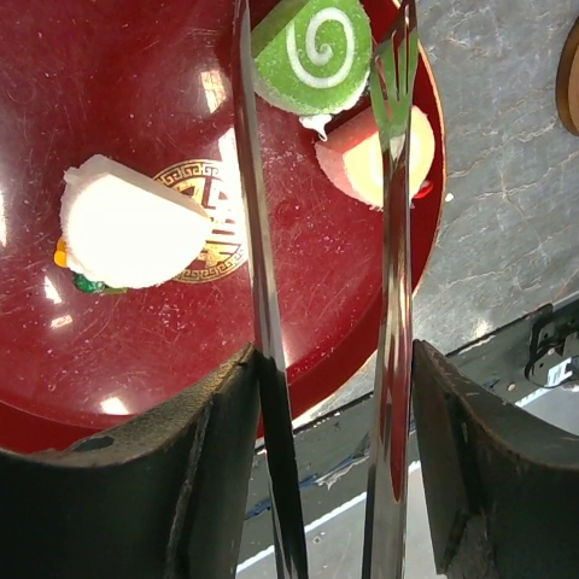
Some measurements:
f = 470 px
Under 40 cm from my fingertips to the red plate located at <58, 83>? (yes/no)
yes
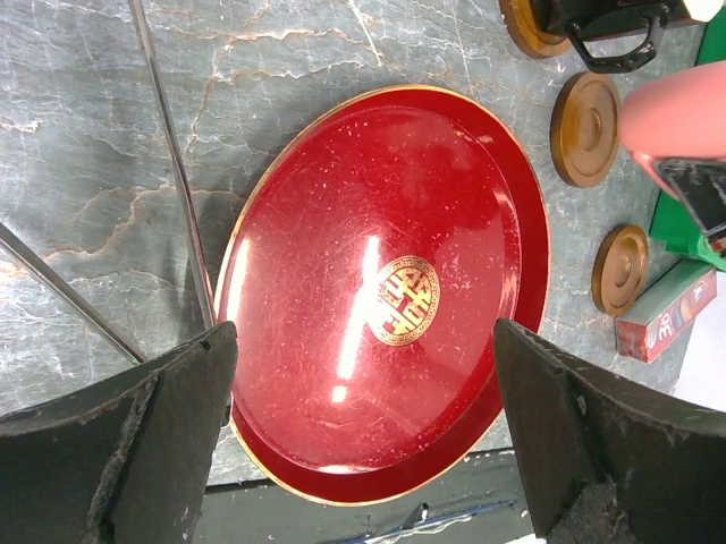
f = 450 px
Under 41 cm from my fingertips to the red tray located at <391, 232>? (yes/no)
yes
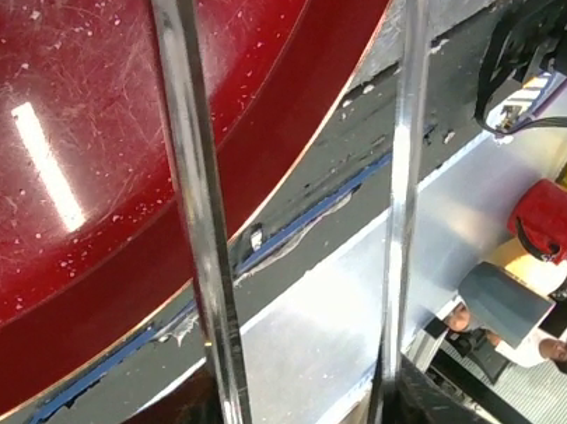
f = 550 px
Under 4 cm from my fingertips to the red tray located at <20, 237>? (yes/no)
no
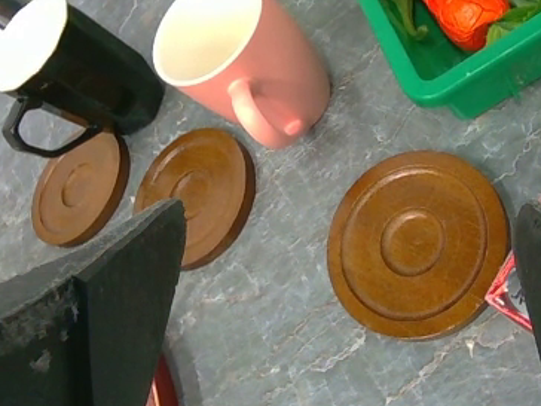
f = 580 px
Under 30 cm from my fingertips to the coaster located at <418, 243>? (yes/no)
yes
